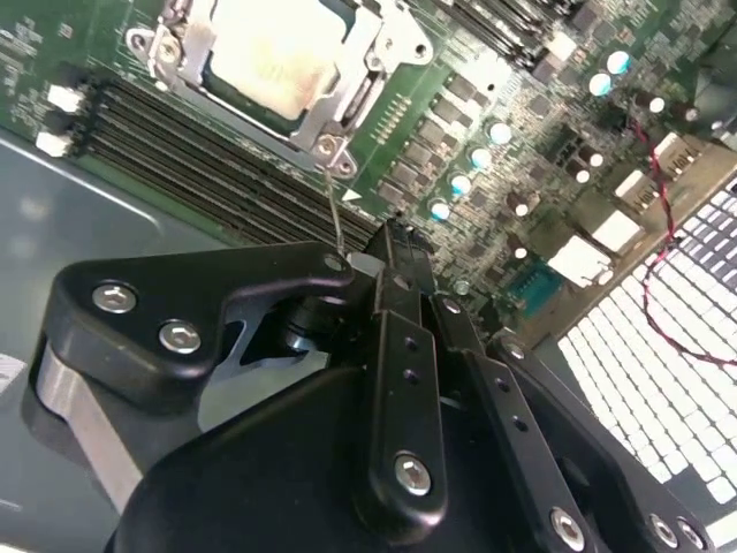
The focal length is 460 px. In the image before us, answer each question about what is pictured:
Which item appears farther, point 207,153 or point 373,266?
point 207,153

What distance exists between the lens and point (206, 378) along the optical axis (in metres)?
0.069

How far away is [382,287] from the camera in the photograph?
11.4 cm

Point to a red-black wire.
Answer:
[659, 176]

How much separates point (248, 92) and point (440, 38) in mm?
77

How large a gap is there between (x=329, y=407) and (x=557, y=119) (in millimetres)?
167

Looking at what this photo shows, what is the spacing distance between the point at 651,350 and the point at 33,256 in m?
0.263

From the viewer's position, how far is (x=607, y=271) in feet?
0.634

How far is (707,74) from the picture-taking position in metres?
0.179

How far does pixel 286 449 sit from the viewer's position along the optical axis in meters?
0.065

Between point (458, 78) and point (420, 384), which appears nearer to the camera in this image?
point (420, 384)

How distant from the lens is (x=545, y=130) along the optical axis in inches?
7.58

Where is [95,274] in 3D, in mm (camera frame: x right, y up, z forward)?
(-43, 0, 72)

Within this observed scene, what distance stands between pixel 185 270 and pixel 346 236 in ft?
0.447

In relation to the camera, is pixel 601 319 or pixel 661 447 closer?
pixel 661 447

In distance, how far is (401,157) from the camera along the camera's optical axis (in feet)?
0.648

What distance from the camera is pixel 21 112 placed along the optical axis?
0.619 feet

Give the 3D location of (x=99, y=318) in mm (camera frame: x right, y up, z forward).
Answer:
(-38, -6, 65)
